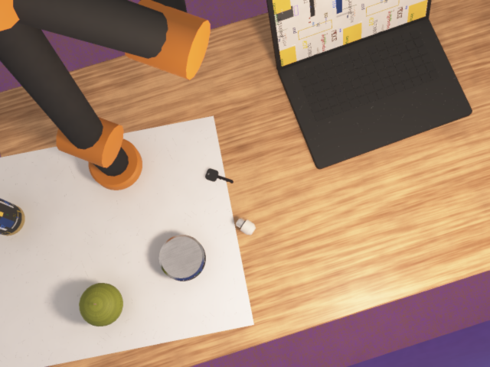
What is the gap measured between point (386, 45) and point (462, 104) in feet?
0.626

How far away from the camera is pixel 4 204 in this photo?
105.6cm

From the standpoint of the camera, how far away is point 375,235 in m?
1.116

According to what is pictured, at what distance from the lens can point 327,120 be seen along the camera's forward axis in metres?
1.156

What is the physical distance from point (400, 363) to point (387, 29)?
785 mm

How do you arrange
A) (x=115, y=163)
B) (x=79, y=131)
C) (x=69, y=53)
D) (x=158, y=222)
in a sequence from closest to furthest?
(x=79, y=131), (x=115, y=163), (x=158, y=222), (x=69, y=53)

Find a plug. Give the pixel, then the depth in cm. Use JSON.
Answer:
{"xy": [246, 226], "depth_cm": 110.2}

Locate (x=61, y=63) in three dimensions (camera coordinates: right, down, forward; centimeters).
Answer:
(-22.9, -15.0, 73.3)

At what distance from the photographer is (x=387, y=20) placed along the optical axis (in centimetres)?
116.5

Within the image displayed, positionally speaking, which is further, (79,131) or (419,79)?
(419,79)

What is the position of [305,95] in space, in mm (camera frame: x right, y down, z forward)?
(121, -176, 1168)

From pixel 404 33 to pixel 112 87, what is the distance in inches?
23.79

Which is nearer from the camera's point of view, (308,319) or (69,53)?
(308,319)

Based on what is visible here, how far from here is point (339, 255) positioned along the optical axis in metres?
1.110

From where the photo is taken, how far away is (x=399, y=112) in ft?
3.792

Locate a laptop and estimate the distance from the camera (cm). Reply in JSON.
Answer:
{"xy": [362, 73], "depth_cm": 117.4}

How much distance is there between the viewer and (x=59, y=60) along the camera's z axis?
724 millimetres

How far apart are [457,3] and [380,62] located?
0.216m

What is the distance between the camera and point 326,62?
46.53 inches
